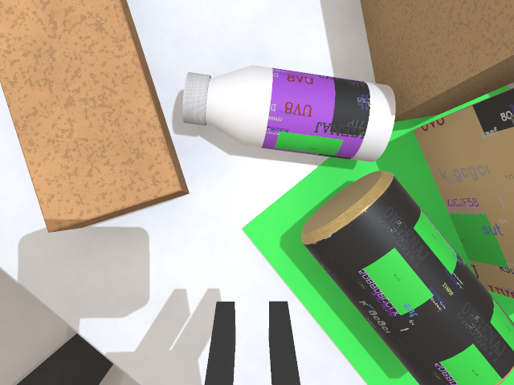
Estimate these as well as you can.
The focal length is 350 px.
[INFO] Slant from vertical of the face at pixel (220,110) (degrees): 51
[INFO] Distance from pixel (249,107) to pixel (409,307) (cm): 14
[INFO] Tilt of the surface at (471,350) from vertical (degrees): 80
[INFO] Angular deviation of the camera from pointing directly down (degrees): 6
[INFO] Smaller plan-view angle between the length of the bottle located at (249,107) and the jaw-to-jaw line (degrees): 7
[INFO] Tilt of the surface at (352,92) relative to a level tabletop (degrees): 24
